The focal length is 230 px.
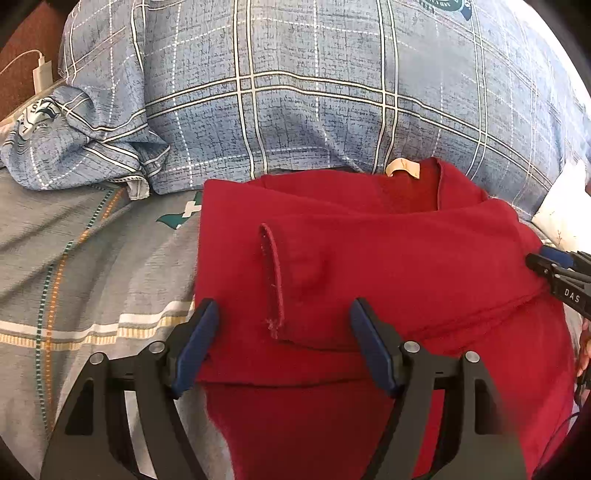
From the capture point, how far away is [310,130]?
20.3 centimetres

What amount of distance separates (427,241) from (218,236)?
0.14 m

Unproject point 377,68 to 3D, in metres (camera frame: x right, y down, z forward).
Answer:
(0.094, -0.176, 0.168)

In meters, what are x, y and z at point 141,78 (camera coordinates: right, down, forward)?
(-0.145, -0.166, 0.151)

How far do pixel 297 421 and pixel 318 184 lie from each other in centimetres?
18.0

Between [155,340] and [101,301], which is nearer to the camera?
[155,340]

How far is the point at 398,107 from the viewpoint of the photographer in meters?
0.19

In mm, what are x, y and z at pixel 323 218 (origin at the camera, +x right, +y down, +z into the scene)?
(25, -15, 143)

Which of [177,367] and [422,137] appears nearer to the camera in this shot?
[177,367]

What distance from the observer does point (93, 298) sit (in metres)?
0.14

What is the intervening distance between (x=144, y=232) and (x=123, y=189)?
5.7cm

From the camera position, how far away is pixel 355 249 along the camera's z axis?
0.13 meters

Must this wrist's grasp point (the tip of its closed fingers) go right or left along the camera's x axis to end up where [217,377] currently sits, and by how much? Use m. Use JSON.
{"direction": "left", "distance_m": 0.032}

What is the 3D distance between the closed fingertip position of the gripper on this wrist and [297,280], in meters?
0.02

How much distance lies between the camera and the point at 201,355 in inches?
3.18

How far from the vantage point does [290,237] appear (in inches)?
5.12

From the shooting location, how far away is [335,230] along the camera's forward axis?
0.456ft

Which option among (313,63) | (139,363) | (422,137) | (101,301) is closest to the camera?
(139,363)

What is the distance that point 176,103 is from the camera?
0.19 meters

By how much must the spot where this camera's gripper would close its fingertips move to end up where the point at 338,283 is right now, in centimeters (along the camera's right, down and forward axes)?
(2.9, -1.3, -1.2)

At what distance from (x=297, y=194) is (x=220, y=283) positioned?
0.10 meters

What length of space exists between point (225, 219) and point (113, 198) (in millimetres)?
141

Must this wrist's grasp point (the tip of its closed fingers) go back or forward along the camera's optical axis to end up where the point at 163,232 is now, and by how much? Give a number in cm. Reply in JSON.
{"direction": "forward", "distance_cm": 6.3}

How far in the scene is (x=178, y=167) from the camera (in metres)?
0.23

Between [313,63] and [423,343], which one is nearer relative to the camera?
[423,343]

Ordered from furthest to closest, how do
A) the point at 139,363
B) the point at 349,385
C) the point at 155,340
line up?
the point at 155,340 > the point at 349,385 > the point at 139,363
